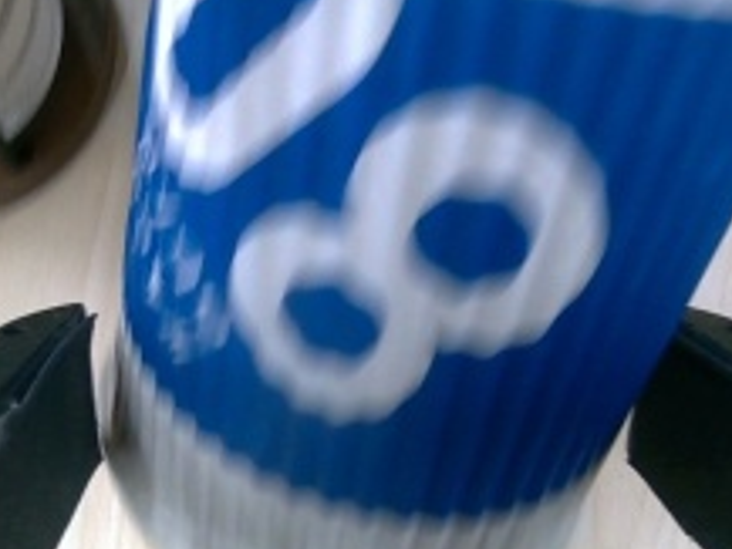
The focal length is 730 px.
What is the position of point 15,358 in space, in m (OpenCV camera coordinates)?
(-0.041, 0.010, 0.081)

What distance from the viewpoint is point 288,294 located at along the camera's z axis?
7.5cm

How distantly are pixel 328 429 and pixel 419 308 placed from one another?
0.060 ft

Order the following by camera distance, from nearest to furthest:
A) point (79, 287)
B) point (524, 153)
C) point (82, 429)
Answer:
point (524, 153)
point (82, 429)
point (79, 287)

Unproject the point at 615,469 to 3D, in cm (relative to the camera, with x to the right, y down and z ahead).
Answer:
(7.1, 5.6, 21.4)

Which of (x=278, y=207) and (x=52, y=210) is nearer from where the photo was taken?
(x=278, y=207)

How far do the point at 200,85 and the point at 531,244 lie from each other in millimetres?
35

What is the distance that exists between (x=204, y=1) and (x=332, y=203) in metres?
0.022

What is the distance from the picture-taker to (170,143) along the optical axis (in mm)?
74

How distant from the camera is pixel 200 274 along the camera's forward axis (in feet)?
0.253

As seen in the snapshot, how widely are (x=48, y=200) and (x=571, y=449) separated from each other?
0.554 feet

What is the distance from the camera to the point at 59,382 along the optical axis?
0.085 metres

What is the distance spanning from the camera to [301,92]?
0.066 meters

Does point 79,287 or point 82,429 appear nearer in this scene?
point 82,429

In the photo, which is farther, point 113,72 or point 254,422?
point 113,72

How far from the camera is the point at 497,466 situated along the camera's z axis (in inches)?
3.33

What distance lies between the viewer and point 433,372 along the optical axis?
3.03 inches

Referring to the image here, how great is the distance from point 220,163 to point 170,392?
31mm

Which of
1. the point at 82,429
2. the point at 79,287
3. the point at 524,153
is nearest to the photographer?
the point at 524,153

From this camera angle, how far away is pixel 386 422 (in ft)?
0.262

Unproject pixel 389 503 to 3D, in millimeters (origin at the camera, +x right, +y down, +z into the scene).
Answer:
(3, 27, 85)

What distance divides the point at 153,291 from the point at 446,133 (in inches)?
1.52

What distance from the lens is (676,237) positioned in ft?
0.246
